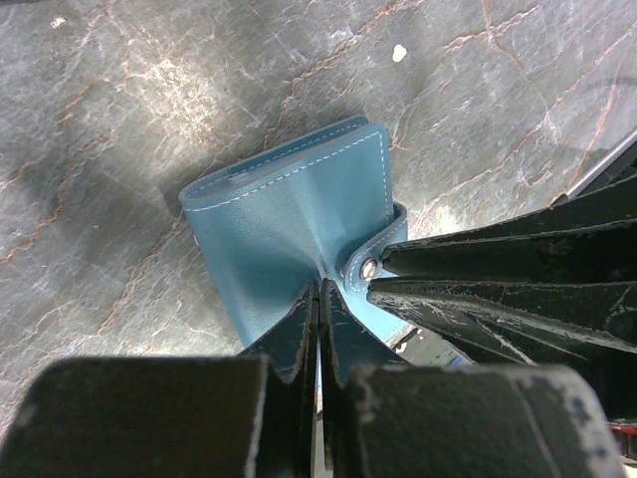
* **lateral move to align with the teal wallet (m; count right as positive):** -0.005
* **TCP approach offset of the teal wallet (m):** 0.010
